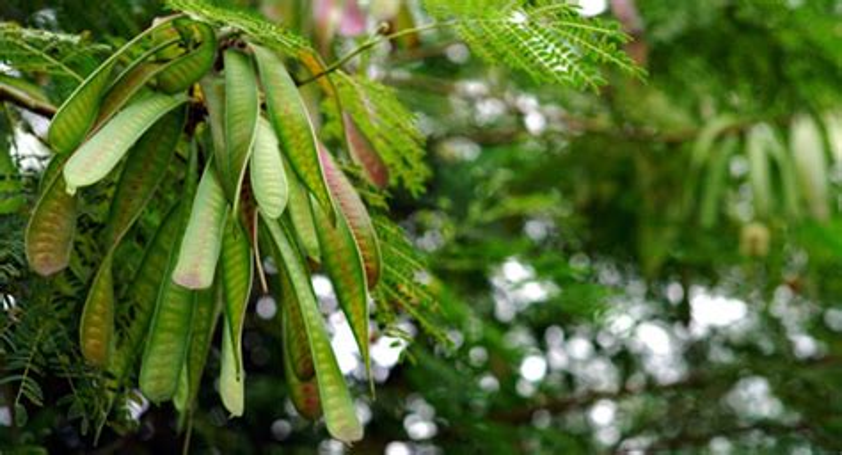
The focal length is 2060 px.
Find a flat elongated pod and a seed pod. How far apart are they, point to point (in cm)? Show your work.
Flat elongated pod: pixel (318, 343), depth ≈ 128.3 cm
Seed pod: pixel (292, 123), depth ≈ 127.9 cm
Gap across the image ≈ 13.8 cm
Depth gap = 128.3 - 127.9 = 0.4 cm
Distance = √(gap across the image² + depth gap²) = √(13.8² + 0.4²) = 13.8 cm
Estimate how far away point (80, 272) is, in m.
1.393
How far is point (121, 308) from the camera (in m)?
1.359
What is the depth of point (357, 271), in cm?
128.6
